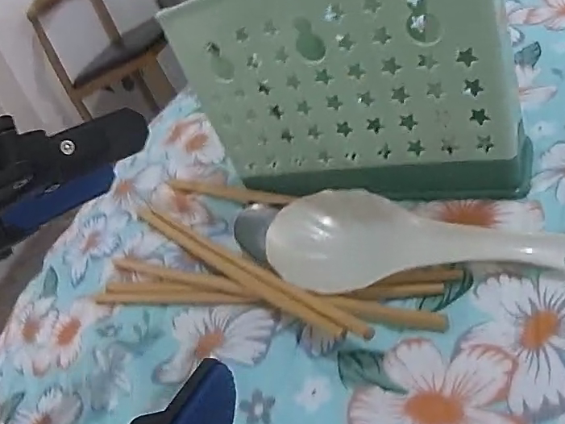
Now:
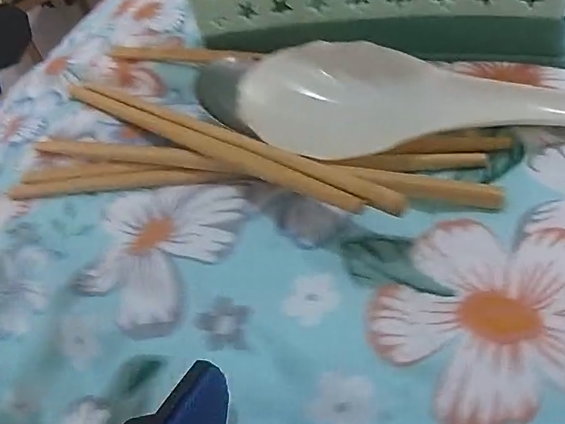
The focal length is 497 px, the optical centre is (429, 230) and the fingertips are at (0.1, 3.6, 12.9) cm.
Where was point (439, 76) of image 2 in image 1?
[412, 222]
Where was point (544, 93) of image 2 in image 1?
[488, 234]
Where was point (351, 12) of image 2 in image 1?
[349, 163]
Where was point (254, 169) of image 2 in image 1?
[273, 300]
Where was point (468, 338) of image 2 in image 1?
[410, 422]
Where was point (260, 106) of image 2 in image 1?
[280, 248]
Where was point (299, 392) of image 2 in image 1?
out of view
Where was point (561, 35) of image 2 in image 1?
[516, 170]
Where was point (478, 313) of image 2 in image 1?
[418, 406]
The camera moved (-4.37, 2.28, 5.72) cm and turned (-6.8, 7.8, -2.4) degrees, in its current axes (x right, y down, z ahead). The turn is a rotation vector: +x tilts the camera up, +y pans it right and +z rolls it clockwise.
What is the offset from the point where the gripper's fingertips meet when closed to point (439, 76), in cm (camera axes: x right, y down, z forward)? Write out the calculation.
Match in image 1: (412, 222)
Lens distortion: small
With the camera's turn undone = (412, 222) rotated by (6.8, -7.8, 2.4) degrees = (345, 160)
Disparity in x = 345 - 439 = -94 px
Pixels from centre = 345 - 429 = -84 px
Depth = (focal length × move right - pixels from centre × move ahead) / disparity = (497 × (-4.37) - (-84) × 5.72) / (-94) = (-2171.89 - (-480.48)) / (-94) = -1691.41 / (-94) = 18.0 cm
Right of the camera = (x - centre x) × depth / focal length = (439 - 429) × 18.0 / 497 = 0.4 cm
Down from the camera = (y - centre y) × depth / focal length = (76 - 230) × 18.0 / 497 = -5.6 cm
From the fingertips = (right, down, depth) - fingertips = (0.4, -5.6, 18.0) - (0.1, 3.6, 12.9) = (0.3, -9.2, 5.1) cm
If I closed now, would that point be between the fingertips? no
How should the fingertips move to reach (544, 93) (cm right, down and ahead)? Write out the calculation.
Match in image 1: (488, 234)
Lens distortion: small
With the camera's turn undone = (488, 234) rotated by (6.8, -7.8, 2.4) degrees = (421, 176)
Disparity in x = 421 - 544 = -123 px
Pixels from centre = 421 - 429 = -8 px
Depth = (focal length × move right - pixels from centre × move ahead) / disparity = (497 × (-4.37) - (-8) × 5.72) / (-123) = (-2171.89 - (-45.76)) / (-123) = -2126.13 / (-123) = 17.3 cm
Right of the camera ≈ 4.2 cm
Down from the camera ≈ -4.9 cm
From the fingertips = (right, down, depth) - fingertips = (4.2, -4.9, 17.3) - (0.1, 3.6, 12.9) = (4.1, -8.5, 4.4) cm
If I closed now, would that point be between the fingertips? no
